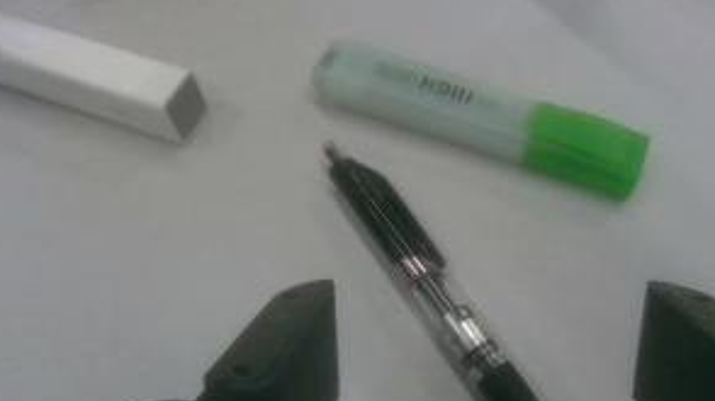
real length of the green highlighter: 0.119 m
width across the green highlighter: 0.023 m
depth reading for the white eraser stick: 0.175 m
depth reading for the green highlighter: 0.178 m
